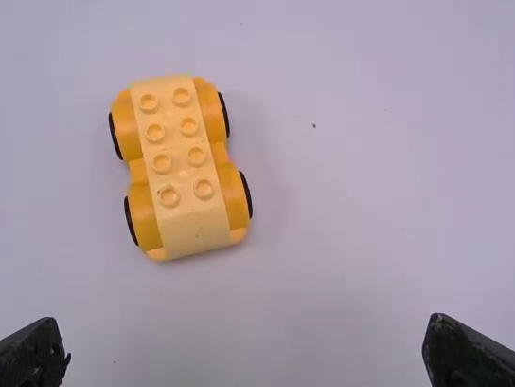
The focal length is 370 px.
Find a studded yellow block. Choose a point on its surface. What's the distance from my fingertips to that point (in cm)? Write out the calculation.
Where the fingertips would meet: pixel (244, 338), depth ≈ 9.5 cm
Studded yellow block: pixel (188, 207), depth ≈ 16.6 cm
Forward = object depth - fingertip depth = 16.6 - 9.5 = 7.1 cm
Right of the fingertips ≈ -2.4 cm
Down from the fingertips ≈ -3.2 cm
Distance = sqrt(forward^2 + right^2 + down^2) = sqrt(7.1^2 + (-2.4)^2 + (-3.2)^2) = 8.1 cm
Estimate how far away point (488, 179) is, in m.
0.225
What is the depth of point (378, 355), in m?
0.192
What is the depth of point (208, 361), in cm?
18.5
